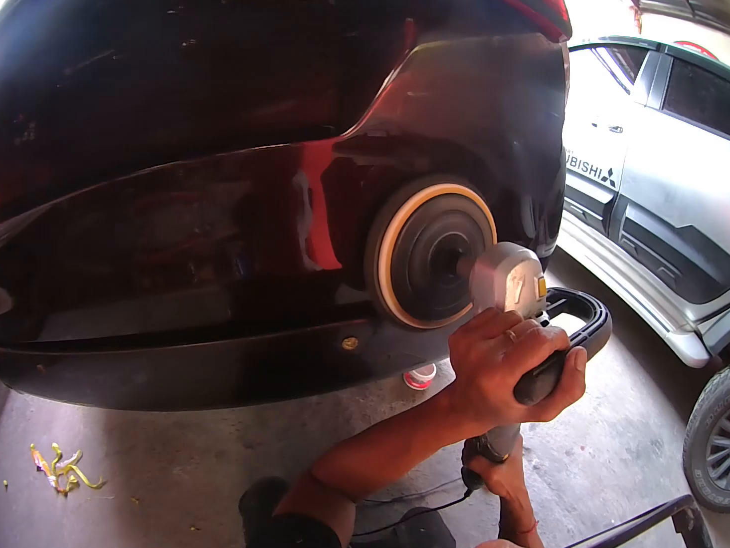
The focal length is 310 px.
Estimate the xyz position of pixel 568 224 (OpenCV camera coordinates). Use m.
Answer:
(1.336, -0.339, 1.673)

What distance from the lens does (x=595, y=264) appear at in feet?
4.916

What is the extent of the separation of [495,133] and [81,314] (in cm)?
159.8

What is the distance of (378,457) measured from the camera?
272mm

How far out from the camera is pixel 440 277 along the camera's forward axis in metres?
0.351

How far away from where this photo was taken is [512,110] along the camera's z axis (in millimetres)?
366

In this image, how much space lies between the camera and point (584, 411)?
106.1cm

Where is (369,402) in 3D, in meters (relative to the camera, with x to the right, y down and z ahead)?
(0.018, 0.482, 1.081)

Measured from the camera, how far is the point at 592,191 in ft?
4.335

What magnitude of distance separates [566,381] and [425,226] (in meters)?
0.211

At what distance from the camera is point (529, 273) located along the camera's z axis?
244 mm

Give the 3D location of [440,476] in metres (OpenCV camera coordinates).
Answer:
(0.256, 0.675, 0.846)

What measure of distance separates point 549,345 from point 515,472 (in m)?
0.269

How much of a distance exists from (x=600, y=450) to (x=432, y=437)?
4.261 feet

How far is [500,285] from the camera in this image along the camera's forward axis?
0.791 feet

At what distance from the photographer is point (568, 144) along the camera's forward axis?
57.86 inches
